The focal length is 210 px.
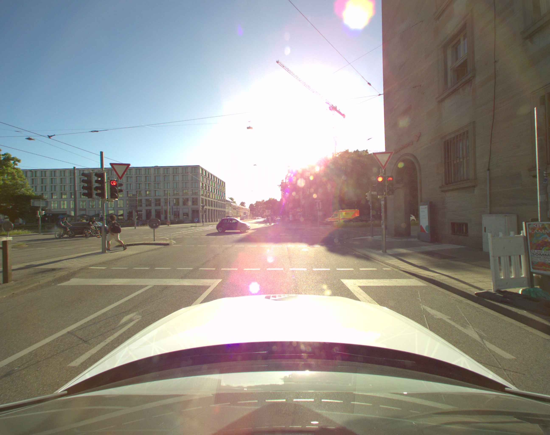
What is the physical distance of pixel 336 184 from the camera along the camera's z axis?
4243cm

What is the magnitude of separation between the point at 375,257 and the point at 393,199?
7530 millimetres

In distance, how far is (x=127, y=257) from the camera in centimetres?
814

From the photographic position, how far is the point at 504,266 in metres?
3.65

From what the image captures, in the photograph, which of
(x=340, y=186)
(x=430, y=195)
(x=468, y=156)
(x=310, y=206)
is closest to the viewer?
(x=468, y=156)

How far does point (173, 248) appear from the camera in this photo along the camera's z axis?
10.6m

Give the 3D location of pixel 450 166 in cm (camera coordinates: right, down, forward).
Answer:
(756, -215, 906)

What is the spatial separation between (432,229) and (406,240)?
1450 millimetres

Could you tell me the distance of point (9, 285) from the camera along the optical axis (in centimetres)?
456

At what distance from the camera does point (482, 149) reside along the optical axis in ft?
24.8

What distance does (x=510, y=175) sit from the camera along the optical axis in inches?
261

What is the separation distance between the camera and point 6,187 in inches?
1408

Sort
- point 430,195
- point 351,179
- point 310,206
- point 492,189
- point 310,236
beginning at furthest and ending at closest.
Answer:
point 351,179, point 310,206, point 310,236, point 430,195, point 492,189

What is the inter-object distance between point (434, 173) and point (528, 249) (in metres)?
7.51

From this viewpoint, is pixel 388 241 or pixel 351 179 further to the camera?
pixel 351 179

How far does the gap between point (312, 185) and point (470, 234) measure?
39.3 metres

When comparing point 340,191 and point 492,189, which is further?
point 340,191

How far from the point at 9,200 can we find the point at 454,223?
61.3m

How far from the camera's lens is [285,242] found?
42.0 feet

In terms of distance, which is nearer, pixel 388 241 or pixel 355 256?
pixel 355 256

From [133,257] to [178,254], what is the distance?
1621 millimetres

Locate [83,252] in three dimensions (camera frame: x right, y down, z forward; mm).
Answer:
(-9400, 1703, 9908)

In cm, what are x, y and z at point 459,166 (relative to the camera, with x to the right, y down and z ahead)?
(779, -211, 885)
